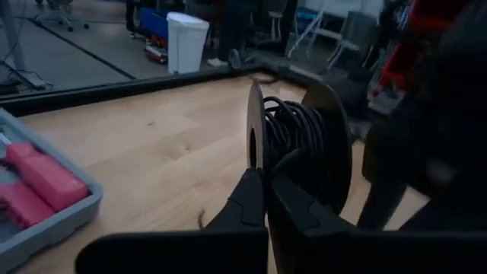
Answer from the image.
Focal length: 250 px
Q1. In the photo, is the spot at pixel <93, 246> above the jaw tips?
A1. No.

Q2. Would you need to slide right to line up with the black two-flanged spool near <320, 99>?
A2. Yes

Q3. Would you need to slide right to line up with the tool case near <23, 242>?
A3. No

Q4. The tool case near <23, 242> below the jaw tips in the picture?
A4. Yes.

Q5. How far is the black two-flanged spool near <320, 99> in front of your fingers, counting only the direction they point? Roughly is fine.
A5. 4 centimeters ahead.

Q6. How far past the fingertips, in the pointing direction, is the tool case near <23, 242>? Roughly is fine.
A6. 2 centimeters from the fingertips.

